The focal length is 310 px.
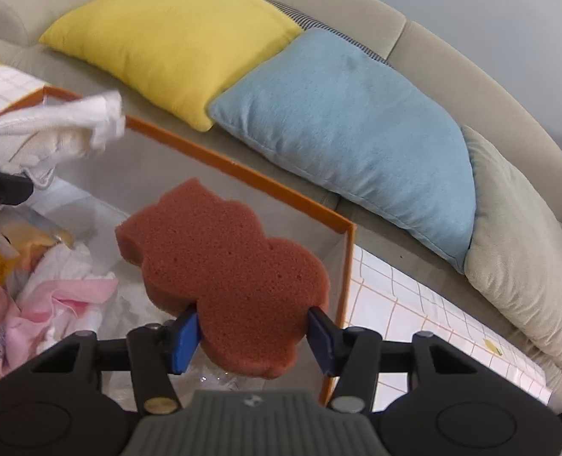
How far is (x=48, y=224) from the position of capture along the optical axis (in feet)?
0.683

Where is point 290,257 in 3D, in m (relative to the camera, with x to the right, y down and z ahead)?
(0.004, 0.014, 0.148)

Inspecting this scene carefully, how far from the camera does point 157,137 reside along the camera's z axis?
217mm

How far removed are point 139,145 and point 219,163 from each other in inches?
2.67

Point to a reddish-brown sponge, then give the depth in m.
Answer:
(226, 274), 0.139 m

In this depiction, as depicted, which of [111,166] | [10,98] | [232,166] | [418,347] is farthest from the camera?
[10,98]

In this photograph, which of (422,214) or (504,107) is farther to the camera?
(504,107)

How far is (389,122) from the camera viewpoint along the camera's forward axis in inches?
16.59

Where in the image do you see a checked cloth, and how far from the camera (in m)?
(422, 317), 0.351 m

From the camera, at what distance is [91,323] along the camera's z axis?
0.540 ft

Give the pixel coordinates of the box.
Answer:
(242, 176)

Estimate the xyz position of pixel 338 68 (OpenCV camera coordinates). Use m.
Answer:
(0.094, -0.253, 0.457)

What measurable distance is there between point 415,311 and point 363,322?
8.3 centimetres

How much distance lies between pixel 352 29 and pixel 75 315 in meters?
1.007

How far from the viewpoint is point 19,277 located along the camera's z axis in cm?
17.2

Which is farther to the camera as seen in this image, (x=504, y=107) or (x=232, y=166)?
(x=504, y=107)

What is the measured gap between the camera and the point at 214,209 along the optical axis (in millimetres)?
158

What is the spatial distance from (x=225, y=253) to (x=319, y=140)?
271 millimetres

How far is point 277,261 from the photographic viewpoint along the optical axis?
0.479 feet

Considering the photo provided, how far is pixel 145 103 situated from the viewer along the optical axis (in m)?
0.406
